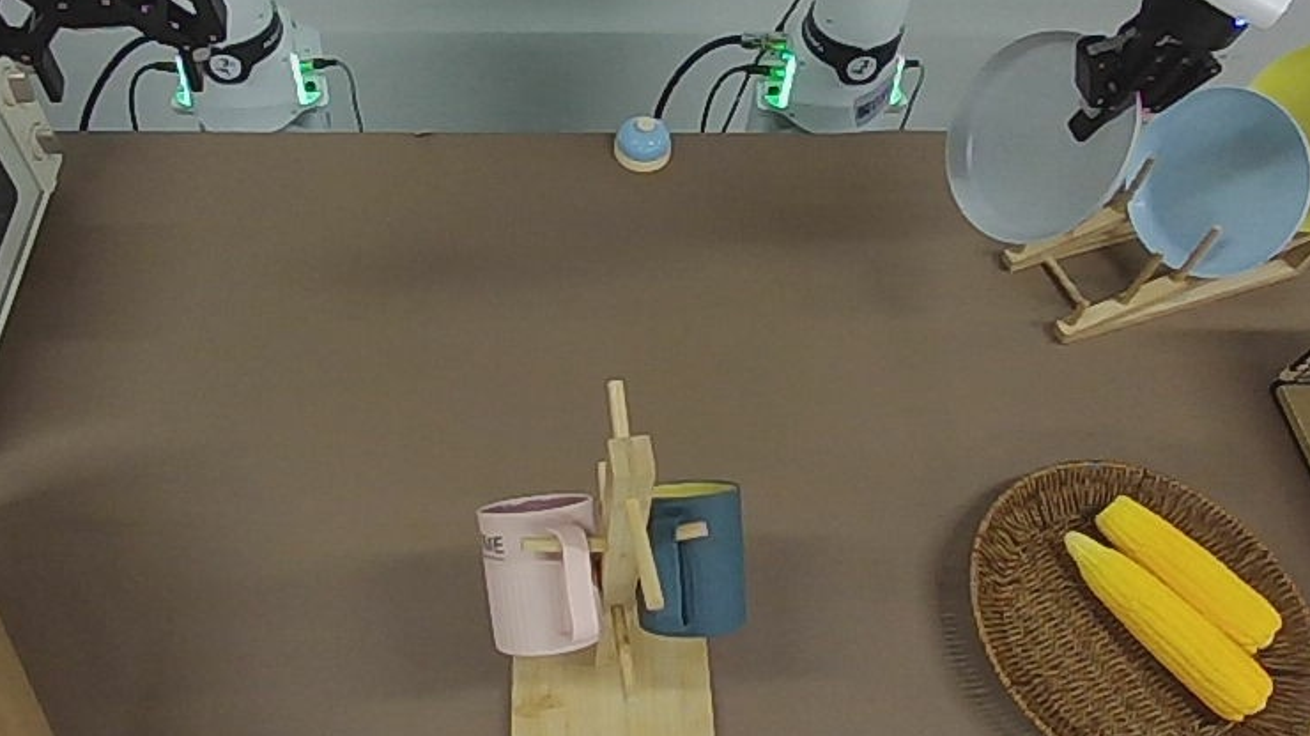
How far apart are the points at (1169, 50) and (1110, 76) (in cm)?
4.7
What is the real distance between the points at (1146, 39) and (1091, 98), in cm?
6.1
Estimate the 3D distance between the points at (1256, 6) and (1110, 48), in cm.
12.3
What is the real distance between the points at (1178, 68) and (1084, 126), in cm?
8.4
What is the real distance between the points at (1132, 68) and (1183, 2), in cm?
6.9
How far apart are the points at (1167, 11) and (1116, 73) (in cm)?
7.6
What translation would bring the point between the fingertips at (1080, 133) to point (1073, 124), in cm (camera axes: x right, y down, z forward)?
-1.3, -0.5, -1.4
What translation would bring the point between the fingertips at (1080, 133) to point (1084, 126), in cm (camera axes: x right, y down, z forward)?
-0.6, -0.3, -1.8
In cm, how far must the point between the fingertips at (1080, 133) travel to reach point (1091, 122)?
2.5
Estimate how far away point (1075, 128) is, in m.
0.912
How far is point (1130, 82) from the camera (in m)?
0.855
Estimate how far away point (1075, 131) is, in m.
0.915
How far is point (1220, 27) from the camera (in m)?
0.784
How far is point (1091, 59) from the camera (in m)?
0.834
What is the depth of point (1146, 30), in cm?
81.7
